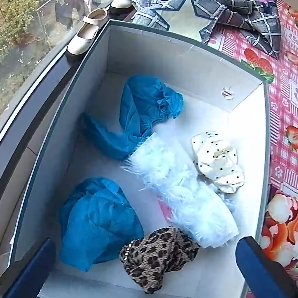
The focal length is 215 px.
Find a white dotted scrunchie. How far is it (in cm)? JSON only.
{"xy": [220, 159], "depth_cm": 21.3}
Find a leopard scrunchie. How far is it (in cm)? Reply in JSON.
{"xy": [158, 257], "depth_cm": 18.1}
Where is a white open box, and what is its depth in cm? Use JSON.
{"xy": [250, 135], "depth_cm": 22.9}
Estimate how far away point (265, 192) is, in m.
0.182
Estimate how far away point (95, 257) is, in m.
0.190
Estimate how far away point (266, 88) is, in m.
0.214
